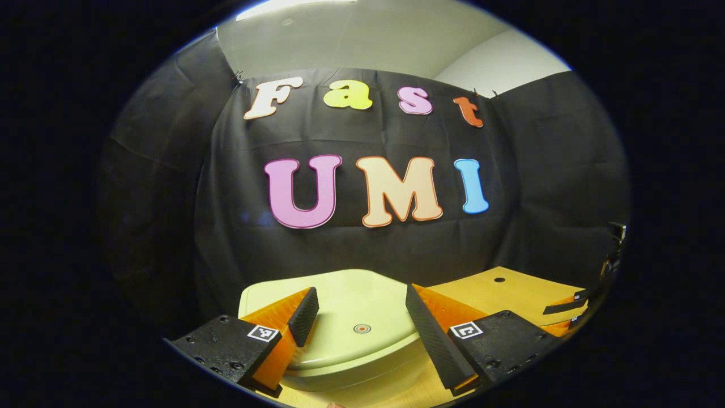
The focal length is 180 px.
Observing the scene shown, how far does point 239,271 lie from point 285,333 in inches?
29.92

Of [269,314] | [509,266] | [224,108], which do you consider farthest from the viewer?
[509,266]

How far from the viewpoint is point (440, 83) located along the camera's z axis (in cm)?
83.0

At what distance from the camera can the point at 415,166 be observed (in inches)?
28.08

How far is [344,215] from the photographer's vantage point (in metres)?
0.656

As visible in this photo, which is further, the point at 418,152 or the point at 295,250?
the point at 418,152

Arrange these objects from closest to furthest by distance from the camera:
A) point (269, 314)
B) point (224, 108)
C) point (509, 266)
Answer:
point (269, 314) < point (224, 108) < point (509, 266)

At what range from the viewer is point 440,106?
79.1 cm

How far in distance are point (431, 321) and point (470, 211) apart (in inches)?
32.01

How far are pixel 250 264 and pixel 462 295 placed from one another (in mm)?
887

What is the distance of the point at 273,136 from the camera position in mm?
645

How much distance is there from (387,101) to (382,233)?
0.719m

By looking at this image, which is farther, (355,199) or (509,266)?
(509,266)

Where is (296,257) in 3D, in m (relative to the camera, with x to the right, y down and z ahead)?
(-0.244, 0.216, 0.633)

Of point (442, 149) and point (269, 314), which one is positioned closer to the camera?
point (269, 314)

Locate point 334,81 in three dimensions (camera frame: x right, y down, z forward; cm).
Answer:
(-14.1, -75.6, 74.0)

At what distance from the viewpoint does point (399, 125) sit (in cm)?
73.8

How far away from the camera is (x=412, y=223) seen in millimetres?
694

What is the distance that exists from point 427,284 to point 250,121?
1177 mm

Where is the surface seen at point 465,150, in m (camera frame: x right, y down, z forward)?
(0.527, -0.326, 0.769)

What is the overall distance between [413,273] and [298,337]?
0.709 m

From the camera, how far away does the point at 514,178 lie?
0.794 m

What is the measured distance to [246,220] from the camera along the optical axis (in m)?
0.619
